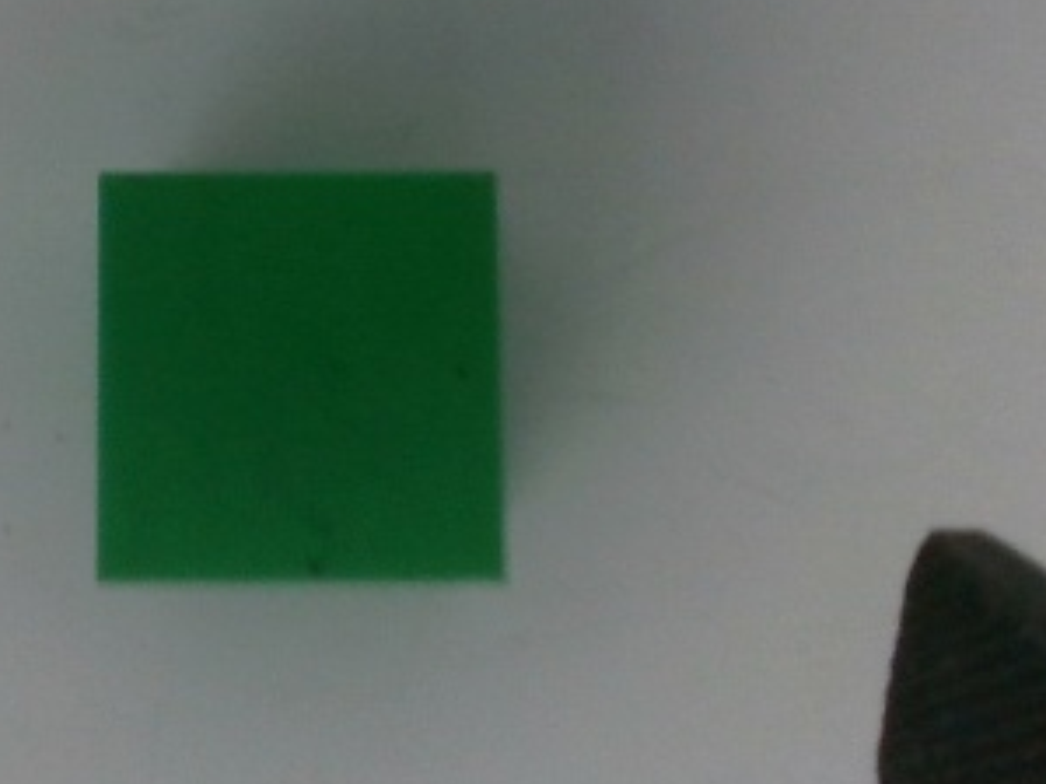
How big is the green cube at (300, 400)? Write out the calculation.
Real size ≈ 4.8 cm
Edges: (300, 176), (300, 579)
Size in the image = 579 − 176 = 403 px
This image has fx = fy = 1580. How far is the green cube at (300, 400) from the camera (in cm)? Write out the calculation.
Depth = focal length × real size / size in the image = 1580 × 4.8 / 403 = 18.8 cm
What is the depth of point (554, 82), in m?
0.241
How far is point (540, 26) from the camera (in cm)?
24.2
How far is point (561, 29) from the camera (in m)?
0.242
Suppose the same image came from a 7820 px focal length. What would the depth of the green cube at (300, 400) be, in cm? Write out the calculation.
Depth = focal length × real size / size in the image = 7820 × 4.8 / 403 = 93.1 cm
